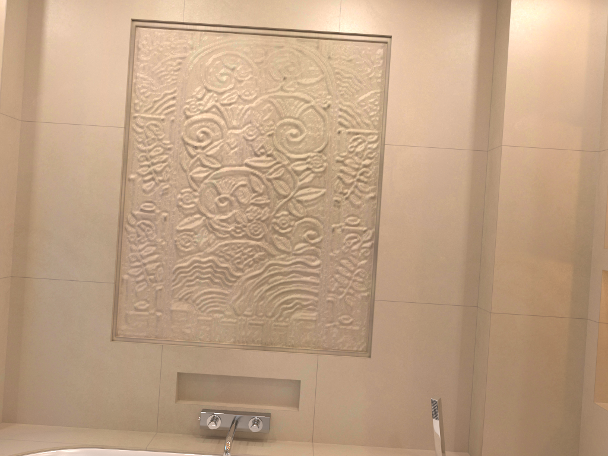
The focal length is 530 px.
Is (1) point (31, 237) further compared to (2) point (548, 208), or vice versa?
(1) point (31, 237)

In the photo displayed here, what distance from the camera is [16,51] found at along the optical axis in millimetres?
2092

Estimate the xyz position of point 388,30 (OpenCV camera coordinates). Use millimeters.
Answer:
(344, -808, 2156)

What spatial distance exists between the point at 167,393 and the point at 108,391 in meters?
0.24

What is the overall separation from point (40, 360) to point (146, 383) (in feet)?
1.46

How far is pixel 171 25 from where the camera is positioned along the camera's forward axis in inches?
85.5

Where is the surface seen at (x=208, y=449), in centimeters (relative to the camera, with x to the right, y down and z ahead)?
(-37, 85, 203)

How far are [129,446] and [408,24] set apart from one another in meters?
2.00

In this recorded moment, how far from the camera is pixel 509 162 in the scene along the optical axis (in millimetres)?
2008

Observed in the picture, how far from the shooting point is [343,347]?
2184 mm

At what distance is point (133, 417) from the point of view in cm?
216

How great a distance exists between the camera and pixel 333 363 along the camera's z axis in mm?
2160

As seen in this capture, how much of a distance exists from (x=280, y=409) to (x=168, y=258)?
2.55 ft

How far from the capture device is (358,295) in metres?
2.19

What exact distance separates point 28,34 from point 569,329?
2.45 m

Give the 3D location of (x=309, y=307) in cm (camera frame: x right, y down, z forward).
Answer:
(2, 33, 219)

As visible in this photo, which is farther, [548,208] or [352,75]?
[352,75]

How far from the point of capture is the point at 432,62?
2.16 meters

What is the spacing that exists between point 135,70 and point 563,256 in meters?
1.86

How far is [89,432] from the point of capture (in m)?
2.12

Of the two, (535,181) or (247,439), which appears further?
(247,439)
